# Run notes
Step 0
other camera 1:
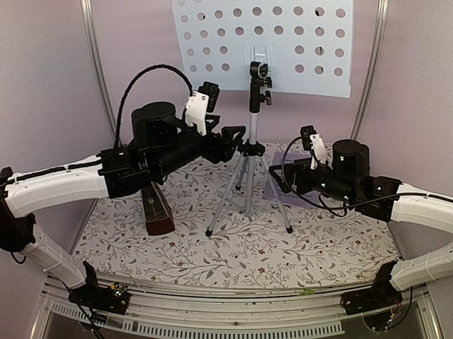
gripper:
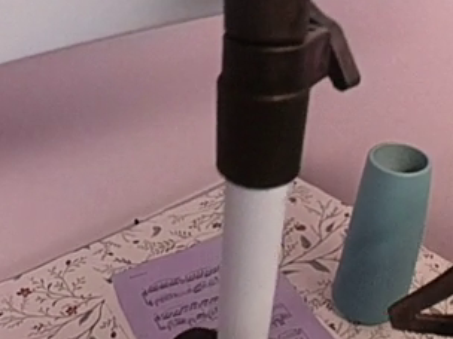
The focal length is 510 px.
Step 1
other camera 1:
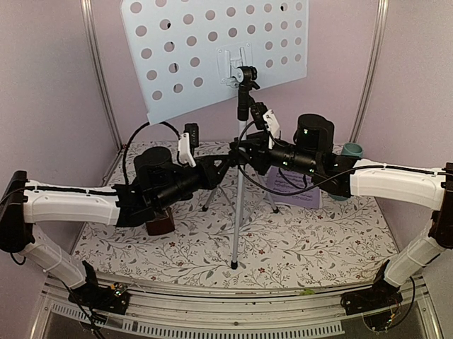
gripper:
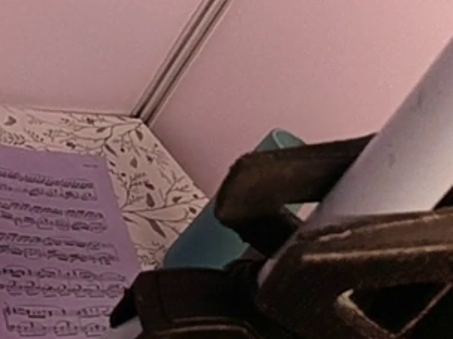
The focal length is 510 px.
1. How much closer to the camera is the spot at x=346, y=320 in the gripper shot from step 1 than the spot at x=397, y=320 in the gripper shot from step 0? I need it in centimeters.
17.9 centimetres.
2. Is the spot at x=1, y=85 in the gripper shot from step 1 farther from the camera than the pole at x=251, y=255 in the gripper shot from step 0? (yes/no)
Yes.
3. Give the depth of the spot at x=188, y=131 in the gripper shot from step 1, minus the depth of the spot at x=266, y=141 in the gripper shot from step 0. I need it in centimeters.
75.3 centimetres.
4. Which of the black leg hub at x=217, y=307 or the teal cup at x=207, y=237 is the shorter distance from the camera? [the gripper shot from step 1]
The black leg hub.
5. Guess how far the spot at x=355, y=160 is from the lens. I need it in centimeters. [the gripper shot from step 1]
Around 10.6 centimetres.
